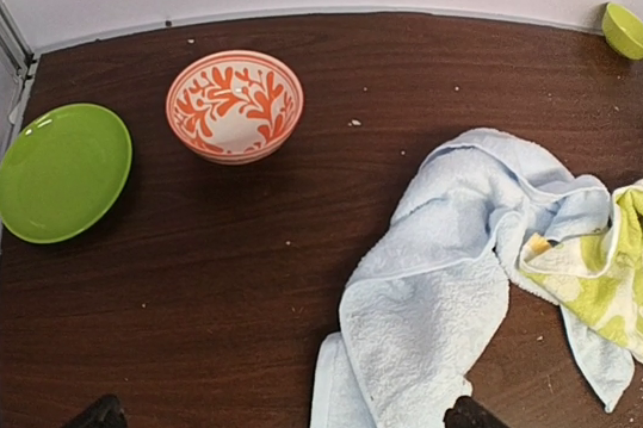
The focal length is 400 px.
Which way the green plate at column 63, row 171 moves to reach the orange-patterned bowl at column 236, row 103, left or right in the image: right.
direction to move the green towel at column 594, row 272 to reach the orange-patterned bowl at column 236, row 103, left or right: left
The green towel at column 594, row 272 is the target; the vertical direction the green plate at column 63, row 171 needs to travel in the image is down.
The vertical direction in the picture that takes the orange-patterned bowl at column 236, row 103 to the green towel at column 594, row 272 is down.
